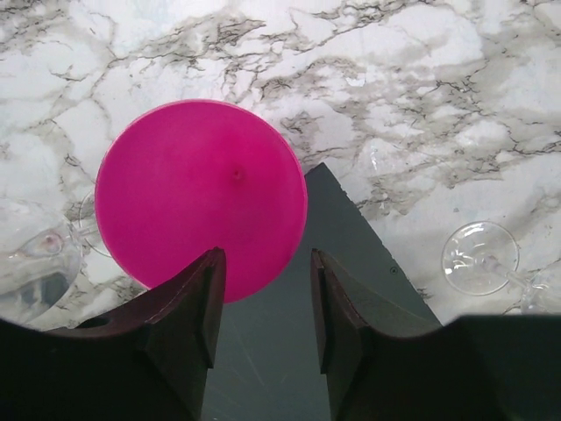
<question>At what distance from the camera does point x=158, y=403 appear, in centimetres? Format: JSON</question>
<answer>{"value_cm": 7.2}</answer>
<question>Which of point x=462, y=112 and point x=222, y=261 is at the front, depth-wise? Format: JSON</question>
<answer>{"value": "point x=222, y=261"}</answer>
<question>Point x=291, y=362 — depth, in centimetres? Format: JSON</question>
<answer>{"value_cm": 27.9}</answer>
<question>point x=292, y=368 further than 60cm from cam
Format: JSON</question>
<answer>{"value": false}</answer>
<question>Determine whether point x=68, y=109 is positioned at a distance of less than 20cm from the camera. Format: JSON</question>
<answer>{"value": false}</answer>
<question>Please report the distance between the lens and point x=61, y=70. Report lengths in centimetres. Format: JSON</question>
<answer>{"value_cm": 28.9}</answer>
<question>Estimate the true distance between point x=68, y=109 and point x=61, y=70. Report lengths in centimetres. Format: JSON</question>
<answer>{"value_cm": 3.2}</answer>
